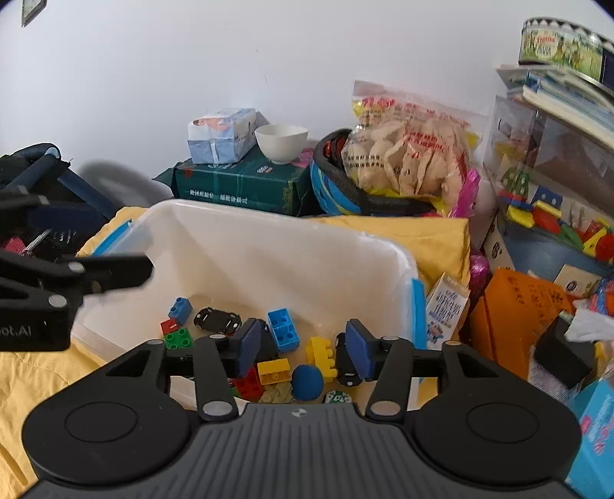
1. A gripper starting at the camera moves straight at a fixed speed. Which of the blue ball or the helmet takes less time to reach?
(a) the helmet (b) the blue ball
(b) the blue ball
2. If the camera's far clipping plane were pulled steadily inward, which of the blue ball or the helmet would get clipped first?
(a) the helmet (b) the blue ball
(a) the helmet
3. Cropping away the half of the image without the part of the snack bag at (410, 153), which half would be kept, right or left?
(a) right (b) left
(a) right
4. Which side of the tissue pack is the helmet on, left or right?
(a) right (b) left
(a) right
